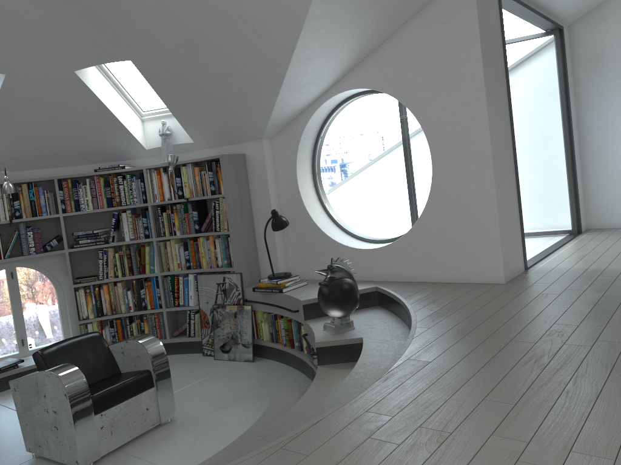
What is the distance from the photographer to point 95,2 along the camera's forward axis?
4.10 metres

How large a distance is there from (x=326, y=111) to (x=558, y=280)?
2.59 meters

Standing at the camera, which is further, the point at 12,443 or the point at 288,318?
the point at 288,318

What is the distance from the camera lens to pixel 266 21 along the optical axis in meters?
3.85

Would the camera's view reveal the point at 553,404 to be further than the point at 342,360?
No

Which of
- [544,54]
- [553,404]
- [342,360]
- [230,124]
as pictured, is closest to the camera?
[553,404]

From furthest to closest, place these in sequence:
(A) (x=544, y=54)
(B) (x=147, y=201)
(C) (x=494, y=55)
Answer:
(A) (x=544, y=54)
(B) (x=147, y=201)
(C) (x=494, y=55)

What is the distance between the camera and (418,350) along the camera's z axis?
2920mm

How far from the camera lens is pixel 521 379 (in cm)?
237

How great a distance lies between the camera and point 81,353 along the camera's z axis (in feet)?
13.3

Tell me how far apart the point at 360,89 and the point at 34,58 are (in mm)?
2855

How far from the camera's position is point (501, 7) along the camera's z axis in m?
4.50

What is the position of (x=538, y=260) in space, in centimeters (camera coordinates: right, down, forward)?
(209, 41, 493)

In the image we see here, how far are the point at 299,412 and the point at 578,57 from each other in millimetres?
5523

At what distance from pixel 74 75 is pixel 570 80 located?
542 cm

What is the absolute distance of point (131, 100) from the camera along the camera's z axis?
5625 mm

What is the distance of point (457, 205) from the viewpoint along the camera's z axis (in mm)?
4389

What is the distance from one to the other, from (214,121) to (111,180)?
1.36 m

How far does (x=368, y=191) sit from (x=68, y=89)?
20.8 m

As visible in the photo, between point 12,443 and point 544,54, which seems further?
point 544,54

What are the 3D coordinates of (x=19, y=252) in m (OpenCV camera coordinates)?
(-3.08, 0.38, 5.69)

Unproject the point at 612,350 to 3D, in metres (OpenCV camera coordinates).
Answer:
(1.45, 0.64, 2.58)

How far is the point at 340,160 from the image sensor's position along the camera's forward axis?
3581 cm
